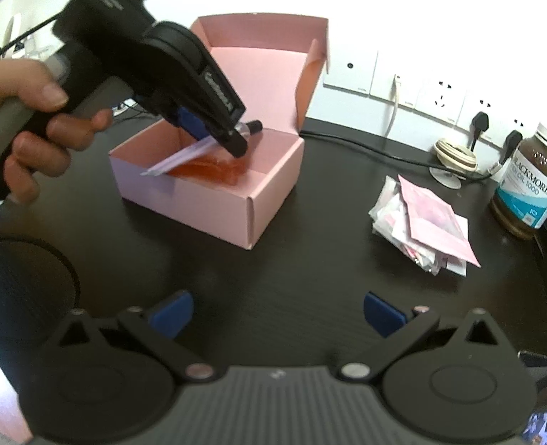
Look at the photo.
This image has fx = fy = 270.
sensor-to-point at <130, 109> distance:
19 inches
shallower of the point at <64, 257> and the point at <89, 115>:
the point at <89, 115>
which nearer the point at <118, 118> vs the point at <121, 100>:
the point at <121, 100>
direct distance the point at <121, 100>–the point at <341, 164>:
11 inches
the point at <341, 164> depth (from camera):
14 inches
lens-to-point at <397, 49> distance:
13 inches
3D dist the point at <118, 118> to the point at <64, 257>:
15 inches
